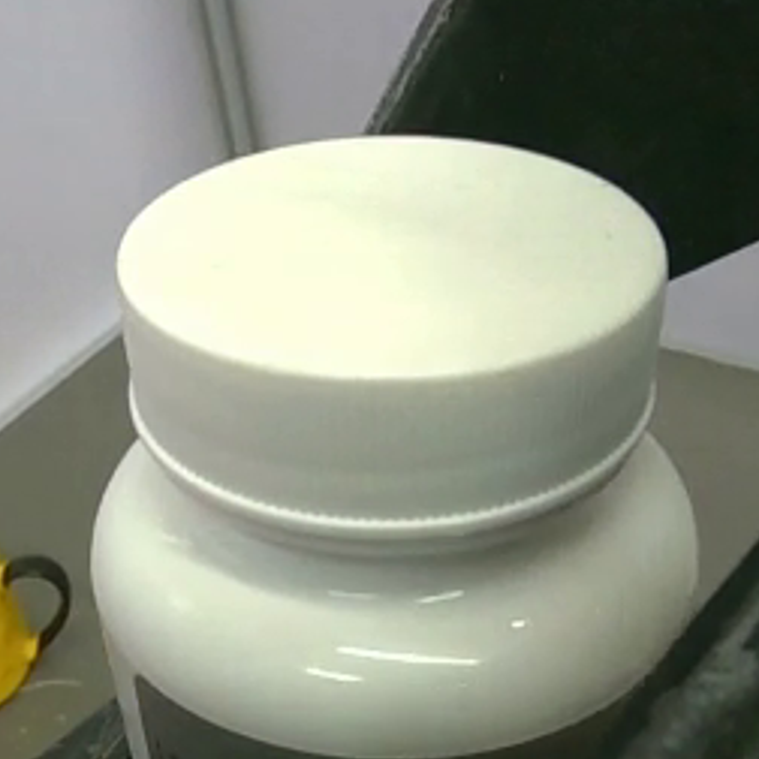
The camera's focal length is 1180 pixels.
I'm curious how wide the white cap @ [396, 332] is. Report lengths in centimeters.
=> 3.5
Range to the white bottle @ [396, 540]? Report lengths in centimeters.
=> 7.5
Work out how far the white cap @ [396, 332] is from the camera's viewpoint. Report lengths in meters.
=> 0.072
